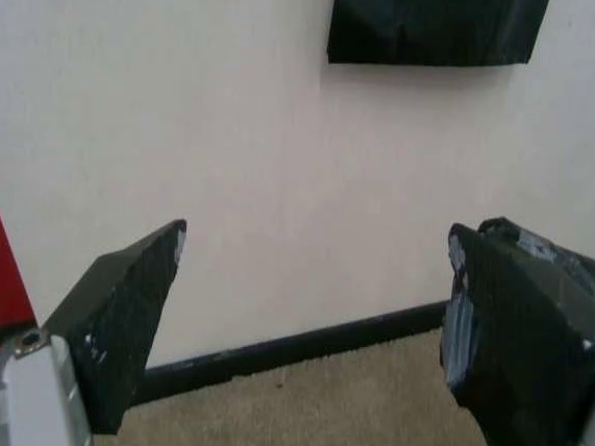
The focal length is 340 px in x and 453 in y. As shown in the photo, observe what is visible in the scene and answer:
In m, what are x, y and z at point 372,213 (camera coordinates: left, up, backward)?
(-0.122, 0.012, -0.552)

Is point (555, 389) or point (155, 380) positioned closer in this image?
point (555, 389)

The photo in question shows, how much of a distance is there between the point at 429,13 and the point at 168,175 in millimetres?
353

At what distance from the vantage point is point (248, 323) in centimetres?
56.5

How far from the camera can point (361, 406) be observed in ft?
1.941

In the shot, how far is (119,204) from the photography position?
1.368ft

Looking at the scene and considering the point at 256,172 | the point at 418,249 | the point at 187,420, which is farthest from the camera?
the point at 418,249

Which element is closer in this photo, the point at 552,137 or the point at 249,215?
the point at 249,215

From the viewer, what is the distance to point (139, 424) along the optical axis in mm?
521

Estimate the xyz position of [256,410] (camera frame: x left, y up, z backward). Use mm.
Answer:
(69, -238, -566)

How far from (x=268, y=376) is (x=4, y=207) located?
1.406ft

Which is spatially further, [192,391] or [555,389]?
[192,391]

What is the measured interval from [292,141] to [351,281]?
0.241 metres

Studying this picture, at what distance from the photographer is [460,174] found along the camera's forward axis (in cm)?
57.4

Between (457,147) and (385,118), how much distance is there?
0.148 meters

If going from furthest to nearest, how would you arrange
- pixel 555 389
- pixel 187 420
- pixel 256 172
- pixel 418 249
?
1. pixel 418 249
2. pixel 187 420
3. pixel 256 172
4. pixel 555 389

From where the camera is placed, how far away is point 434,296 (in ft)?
2.263

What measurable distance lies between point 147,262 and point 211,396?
524 mm

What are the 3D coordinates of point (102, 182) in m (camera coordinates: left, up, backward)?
(0.235, 0.036, -0.400)

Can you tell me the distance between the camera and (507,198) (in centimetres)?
63.2

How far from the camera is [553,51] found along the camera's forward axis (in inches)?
20.68

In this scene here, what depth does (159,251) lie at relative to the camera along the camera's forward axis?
110mm

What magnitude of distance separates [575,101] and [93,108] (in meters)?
0.729
